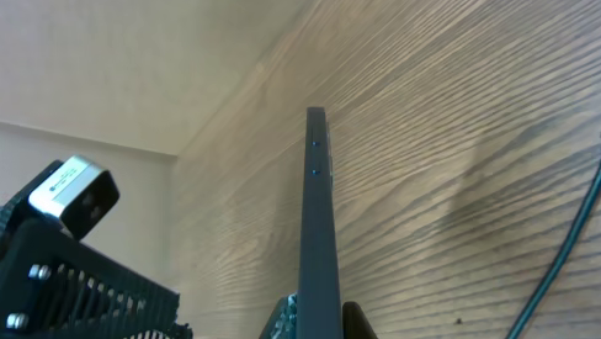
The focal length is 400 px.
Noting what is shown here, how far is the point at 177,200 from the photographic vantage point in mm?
862

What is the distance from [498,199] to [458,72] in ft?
0.306

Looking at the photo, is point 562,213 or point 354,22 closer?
point 562,213

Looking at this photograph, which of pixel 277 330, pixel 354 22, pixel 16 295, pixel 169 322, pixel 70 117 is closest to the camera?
pixel 277 330

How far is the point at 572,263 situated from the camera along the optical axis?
0.191 meters

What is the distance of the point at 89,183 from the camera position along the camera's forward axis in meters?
0.262

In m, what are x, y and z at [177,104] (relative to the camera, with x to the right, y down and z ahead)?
(-0.208, -0.112, 0.705)

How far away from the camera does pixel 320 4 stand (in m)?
0.447

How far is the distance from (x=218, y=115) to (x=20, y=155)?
1.491ft

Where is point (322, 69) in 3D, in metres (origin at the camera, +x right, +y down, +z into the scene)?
(0.024, -0.106, 0.426)

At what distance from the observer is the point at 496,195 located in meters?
0.232

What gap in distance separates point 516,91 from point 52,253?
0.861 feet

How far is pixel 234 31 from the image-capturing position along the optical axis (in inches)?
20.80

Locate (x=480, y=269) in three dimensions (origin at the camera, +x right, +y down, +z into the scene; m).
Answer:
(0.110, 0.061, 0.235)

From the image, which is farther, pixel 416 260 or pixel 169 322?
pixel 416 260

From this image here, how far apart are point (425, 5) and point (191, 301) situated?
610mm

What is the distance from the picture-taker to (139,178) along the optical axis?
965 millimetres

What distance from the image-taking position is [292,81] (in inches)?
18.96

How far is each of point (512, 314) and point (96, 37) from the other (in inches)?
22.32

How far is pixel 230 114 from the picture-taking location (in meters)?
0.651

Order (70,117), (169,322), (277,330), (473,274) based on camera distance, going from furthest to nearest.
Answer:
1. (70,117)
2. (473,274)
3. (169,322)
4. (277,330)

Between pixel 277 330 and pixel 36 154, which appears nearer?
pixel 277 330

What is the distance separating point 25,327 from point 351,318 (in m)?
0.167
